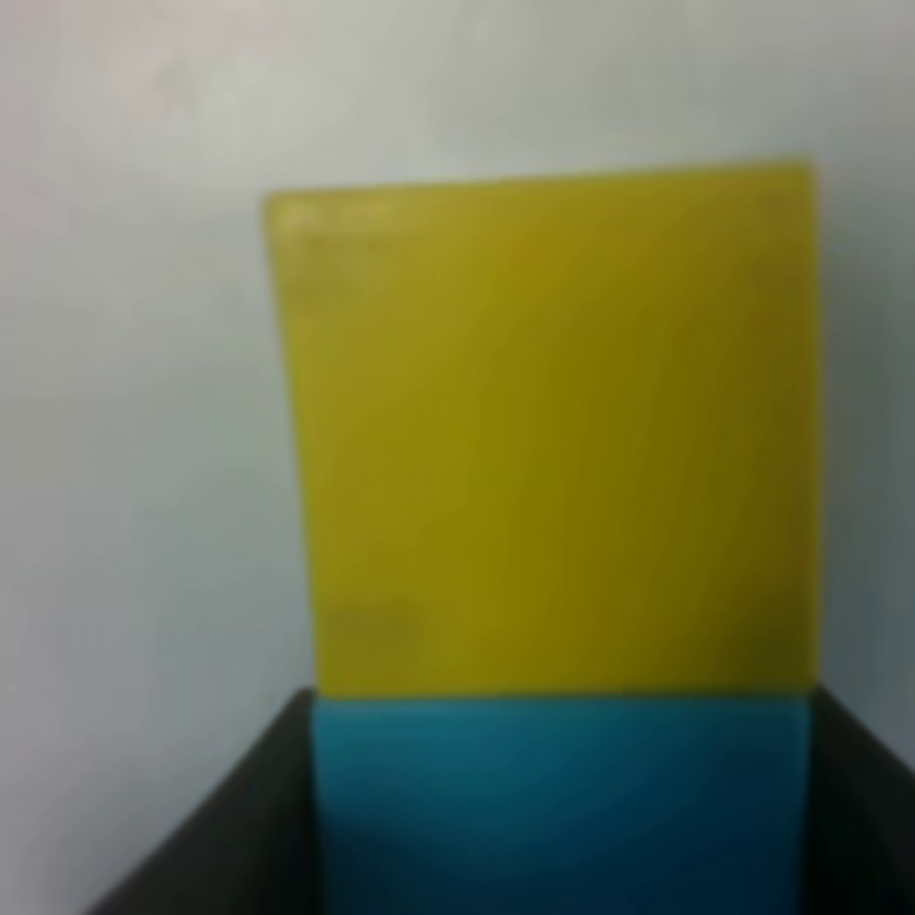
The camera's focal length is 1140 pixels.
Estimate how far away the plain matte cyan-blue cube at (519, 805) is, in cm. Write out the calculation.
Physical span ≈ 4.5 cm
Opposite edges: (317, 805), (805, 805)
Span in pixels = 805 - 317 = 488 px
Depth = focal length · physical span / span in pixels = 1140 · 4.5 / 488 = 10.5 cm
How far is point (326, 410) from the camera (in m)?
0.099
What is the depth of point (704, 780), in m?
0.104
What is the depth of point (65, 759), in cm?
10.2
